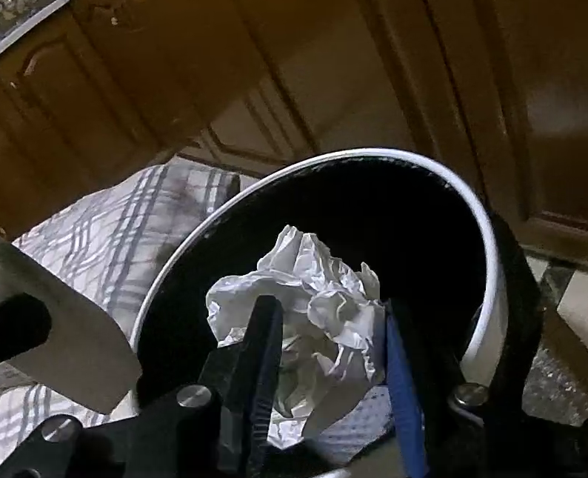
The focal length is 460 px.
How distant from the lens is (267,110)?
93.3 cm

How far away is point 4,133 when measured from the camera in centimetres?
131.3

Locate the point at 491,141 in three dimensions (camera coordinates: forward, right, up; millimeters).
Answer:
(574, 270, 131)

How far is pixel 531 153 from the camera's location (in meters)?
0.54

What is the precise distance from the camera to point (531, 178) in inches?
22.53

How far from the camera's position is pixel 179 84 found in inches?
45.27

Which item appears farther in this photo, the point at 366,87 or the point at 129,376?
the point at 366,87

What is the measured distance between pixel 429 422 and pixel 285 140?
3.095 feet

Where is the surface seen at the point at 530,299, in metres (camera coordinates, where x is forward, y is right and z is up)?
(0.190, 0.108, -0.030)

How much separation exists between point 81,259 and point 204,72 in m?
0.73

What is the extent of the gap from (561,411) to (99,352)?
406 mm

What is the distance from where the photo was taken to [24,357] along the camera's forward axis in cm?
14.5

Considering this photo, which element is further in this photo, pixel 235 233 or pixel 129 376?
pixel 235 233

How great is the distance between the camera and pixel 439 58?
523 millimetres

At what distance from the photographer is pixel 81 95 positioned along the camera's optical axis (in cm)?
144.2

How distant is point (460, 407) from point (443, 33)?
51.7cm

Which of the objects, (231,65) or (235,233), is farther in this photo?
(231,65)

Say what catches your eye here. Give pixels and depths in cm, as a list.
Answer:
- crumpled white paper ball (318, 320): 12.3 cm
